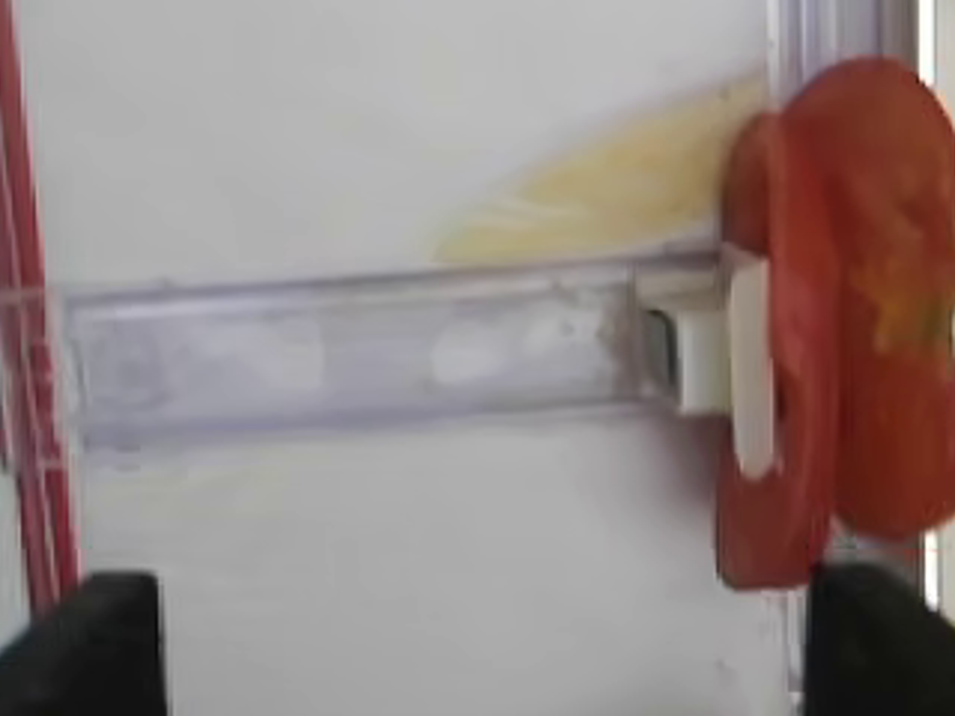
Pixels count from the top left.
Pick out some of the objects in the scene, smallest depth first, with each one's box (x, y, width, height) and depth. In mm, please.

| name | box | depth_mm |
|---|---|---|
| red tomato | [716, 113, 123, 478] | 273 |
| yellow food piece | [436, 75, 331, 191] | 309 |

